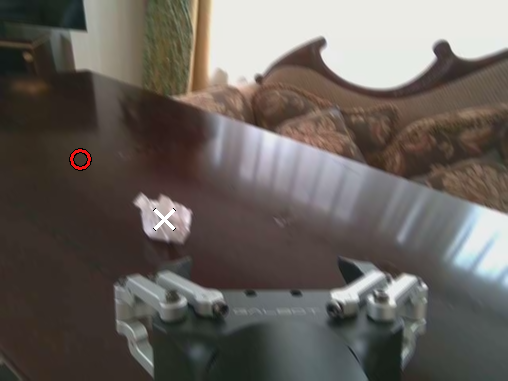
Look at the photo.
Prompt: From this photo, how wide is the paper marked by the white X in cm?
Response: Roughly 4.4cm.

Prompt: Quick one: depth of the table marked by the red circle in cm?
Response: Roughly 37.3cm.

